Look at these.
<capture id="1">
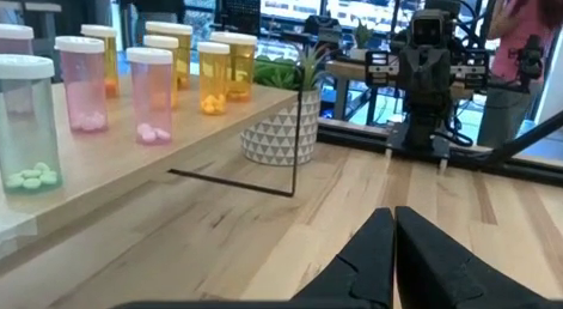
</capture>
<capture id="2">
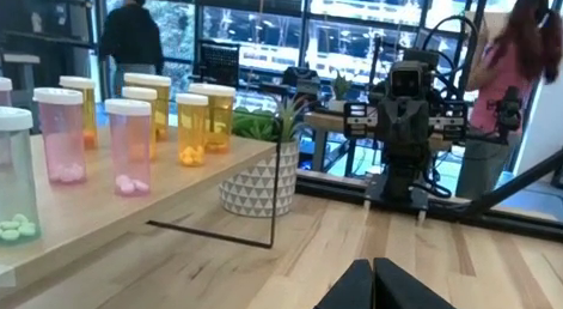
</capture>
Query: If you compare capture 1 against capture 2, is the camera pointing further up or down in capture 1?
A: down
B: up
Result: A: down
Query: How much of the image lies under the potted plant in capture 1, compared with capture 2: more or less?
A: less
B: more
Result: B: more
